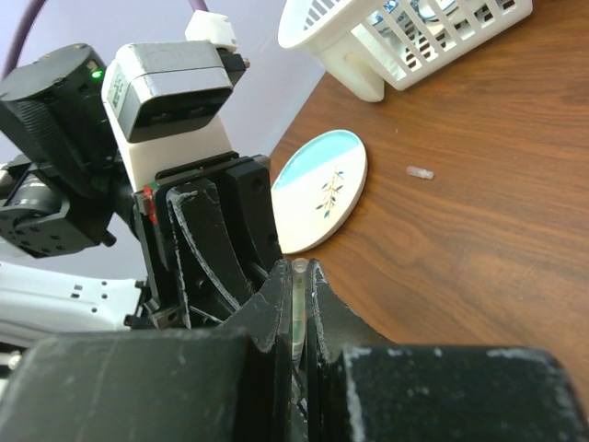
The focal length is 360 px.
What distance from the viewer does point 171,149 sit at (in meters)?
0.18

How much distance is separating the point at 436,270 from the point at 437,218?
57mm

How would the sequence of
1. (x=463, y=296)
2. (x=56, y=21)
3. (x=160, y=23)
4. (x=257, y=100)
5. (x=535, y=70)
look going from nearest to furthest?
(x=463, y=296) → (x=535, y=70) → (x=56, y=21) → (x=160, y=23) → (x=257, y=100)

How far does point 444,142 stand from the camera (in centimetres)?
40.9

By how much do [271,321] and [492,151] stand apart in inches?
13.77

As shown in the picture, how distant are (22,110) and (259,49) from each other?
560mm

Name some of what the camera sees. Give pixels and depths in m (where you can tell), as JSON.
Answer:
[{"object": "small clear cap", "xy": [420, 172]}, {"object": "plate", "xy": [322, 189], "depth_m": 0.526}]

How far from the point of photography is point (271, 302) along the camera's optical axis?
10.0cm

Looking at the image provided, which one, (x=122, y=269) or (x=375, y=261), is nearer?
(x=375, y=261)

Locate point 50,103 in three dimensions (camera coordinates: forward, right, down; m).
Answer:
(0.183, -0.129, -0.063)

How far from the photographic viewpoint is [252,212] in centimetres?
19.0

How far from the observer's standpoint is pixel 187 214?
6.57 inches

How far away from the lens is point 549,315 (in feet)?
0.86

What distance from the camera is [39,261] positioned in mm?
631

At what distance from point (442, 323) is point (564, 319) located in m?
0.09

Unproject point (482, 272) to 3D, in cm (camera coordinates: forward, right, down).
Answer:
(31.2, 15.7, 3.9)

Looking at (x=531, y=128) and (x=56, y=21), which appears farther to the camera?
(x=56, y=21)

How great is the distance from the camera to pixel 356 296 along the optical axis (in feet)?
1.31
